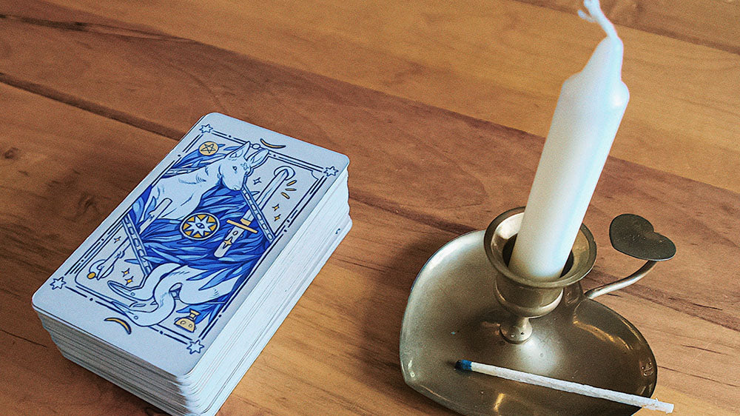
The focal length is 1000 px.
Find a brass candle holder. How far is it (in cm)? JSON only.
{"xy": [525, 326], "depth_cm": 39.7}
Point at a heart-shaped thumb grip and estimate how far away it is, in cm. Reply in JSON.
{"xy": [639, 238], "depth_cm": 37.5}
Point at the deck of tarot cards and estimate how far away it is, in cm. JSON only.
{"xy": [200, 264], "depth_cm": 39.0}
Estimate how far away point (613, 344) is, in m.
0.40
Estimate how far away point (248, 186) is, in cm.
41.7
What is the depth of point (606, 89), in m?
0.30
